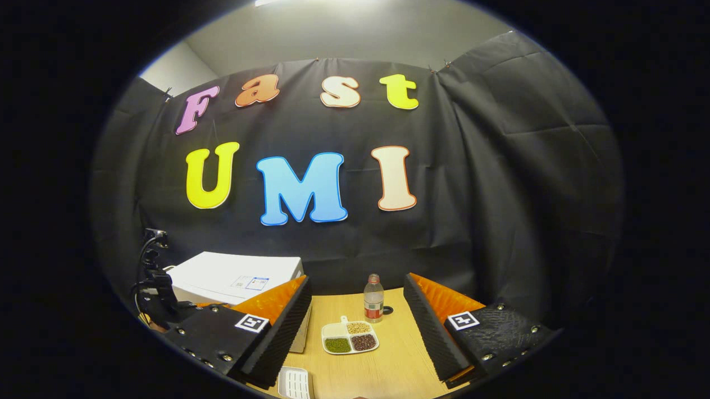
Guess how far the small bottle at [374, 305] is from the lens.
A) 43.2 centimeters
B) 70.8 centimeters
A) 43.2 centimeters
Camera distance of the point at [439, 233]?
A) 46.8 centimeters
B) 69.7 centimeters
B) 69.7 centimeters
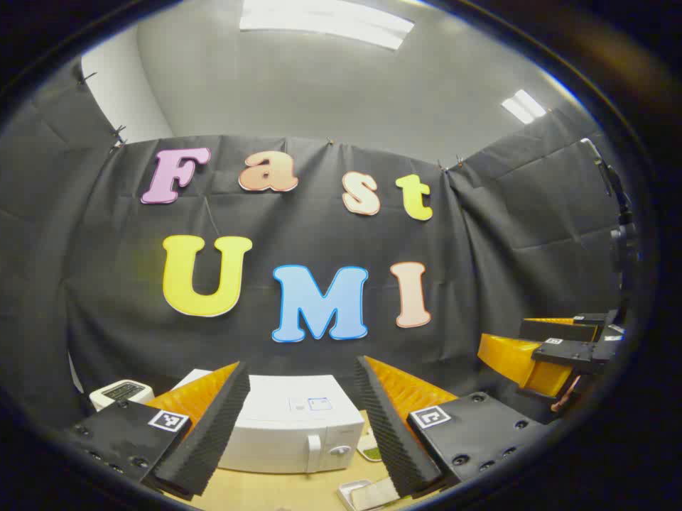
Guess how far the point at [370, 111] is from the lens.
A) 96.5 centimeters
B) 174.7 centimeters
B) 174.7 centimeters
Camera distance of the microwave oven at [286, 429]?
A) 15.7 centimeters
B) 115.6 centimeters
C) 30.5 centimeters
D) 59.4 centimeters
C) 30.5 centimeters
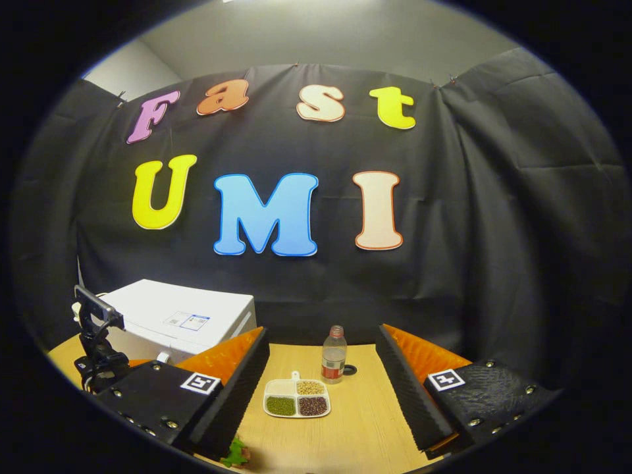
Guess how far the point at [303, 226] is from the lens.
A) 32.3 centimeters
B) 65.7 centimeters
B) 65.7 centimeters
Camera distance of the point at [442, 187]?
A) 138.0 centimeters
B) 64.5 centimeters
B) 64.5 centimeters
